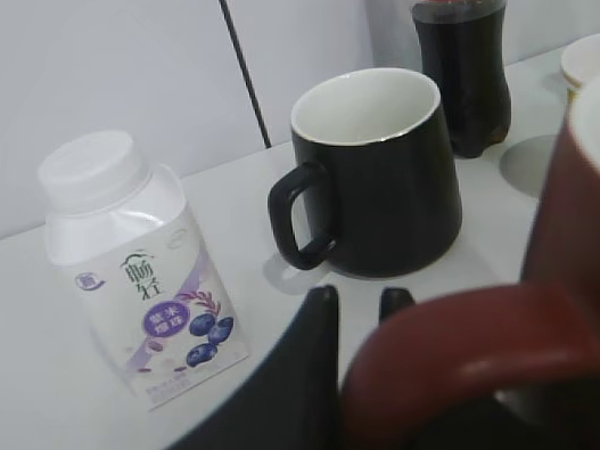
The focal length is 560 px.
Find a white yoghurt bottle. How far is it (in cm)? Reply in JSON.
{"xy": [125, 245], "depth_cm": 22.1}
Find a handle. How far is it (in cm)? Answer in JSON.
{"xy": [307, 174], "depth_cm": 27.1}
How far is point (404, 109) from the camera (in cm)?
31.2
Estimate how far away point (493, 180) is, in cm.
36.1
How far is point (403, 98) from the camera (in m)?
0.312
